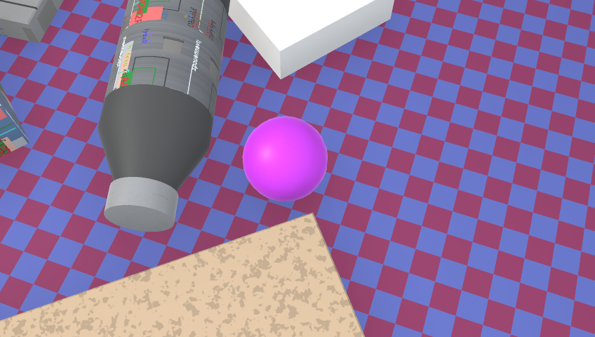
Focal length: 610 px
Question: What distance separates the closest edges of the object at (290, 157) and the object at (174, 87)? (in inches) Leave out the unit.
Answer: 0.6

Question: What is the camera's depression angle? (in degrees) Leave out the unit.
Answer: 63

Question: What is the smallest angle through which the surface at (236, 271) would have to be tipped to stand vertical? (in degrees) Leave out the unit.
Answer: 90

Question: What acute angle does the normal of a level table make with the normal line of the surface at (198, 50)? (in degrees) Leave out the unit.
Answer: 45

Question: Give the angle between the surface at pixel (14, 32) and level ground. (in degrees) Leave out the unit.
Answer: 90

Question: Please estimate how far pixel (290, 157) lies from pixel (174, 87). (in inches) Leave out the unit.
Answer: 2.4

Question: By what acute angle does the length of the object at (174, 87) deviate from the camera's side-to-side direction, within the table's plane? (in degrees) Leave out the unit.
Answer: 87

